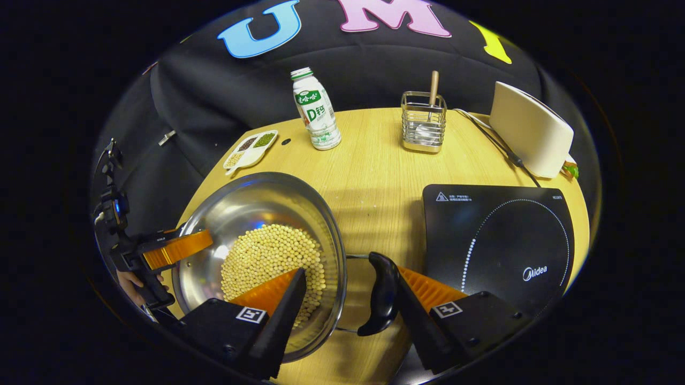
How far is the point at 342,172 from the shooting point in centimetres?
29.6

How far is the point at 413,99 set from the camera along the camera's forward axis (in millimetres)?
491

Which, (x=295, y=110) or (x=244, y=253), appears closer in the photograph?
(x=244, y=253)

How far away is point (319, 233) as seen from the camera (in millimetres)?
187

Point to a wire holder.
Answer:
(423, 120)

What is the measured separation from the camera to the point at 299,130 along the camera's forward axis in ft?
1.473

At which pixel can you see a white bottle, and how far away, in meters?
(316, 109), 0.272 meters

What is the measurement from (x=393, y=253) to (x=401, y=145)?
0.777ft

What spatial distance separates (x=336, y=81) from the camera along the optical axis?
46.6 centimetres

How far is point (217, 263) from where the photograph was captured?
190mm

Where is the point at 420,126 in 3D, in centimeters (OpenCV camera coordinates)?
(13.4, -13.9, 25.4)

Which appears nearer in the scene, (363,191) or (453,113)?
(363,191)

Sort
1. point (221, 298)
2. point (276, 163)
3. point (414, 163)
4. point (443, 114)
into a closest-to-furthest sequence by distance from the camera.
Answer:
point (221, 298), point (443, 114), point (414, 163), point (276, 163)

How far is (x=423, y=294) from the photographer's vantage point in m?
0.086

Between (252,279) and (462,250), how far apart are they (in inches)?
9.69

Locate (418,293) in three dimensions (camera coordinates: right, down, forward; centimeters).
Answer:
(5.0, 7.3, 8.9)

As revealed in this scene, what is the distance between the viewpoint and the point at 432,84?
0.769ft

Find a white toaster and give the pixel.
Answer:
[532,131]

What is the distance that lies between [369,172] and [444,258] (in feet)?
0.643

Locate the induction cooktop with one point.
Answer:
(497, 241)

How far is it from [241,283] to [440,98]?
48.4cm
